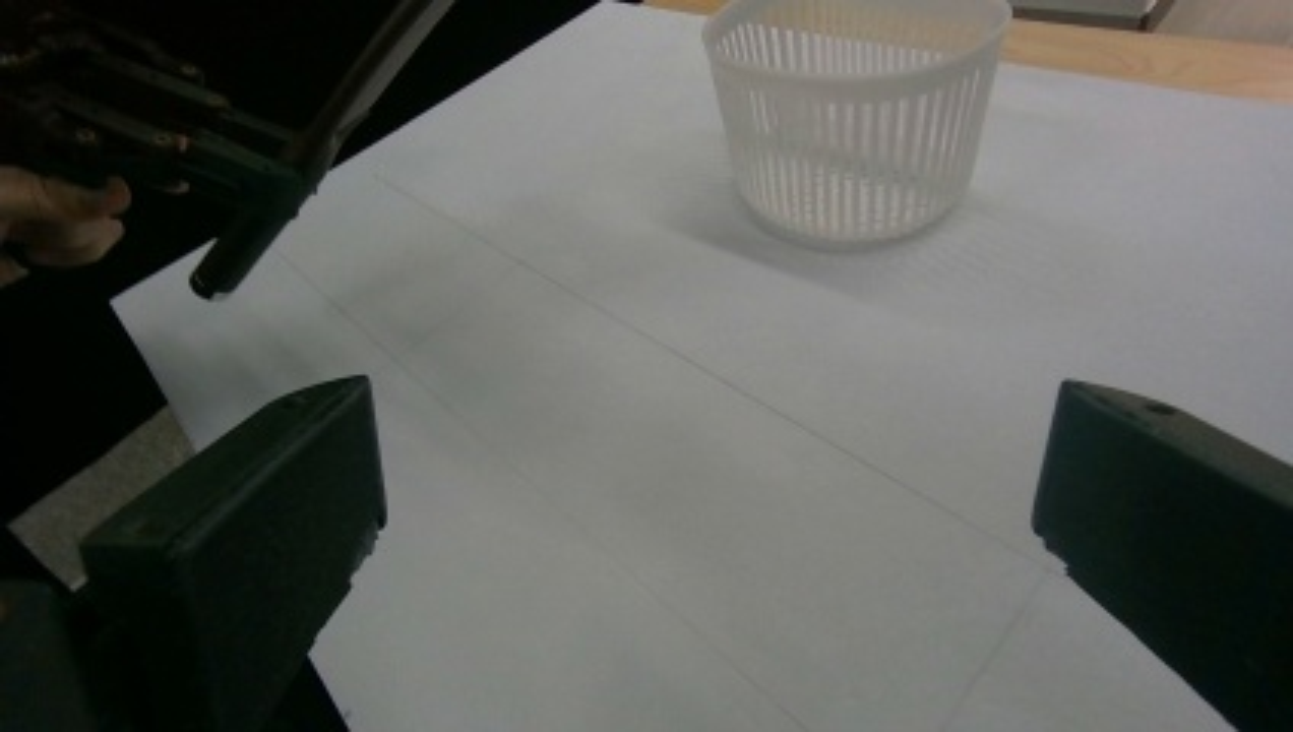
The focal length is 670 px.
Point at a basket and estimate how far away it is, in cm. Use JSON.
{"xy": [885, 105], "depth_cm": 27.4}
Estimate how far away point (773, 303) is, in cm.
32.8
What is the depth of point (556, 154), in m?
0.471
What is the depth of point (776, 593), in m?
0.236
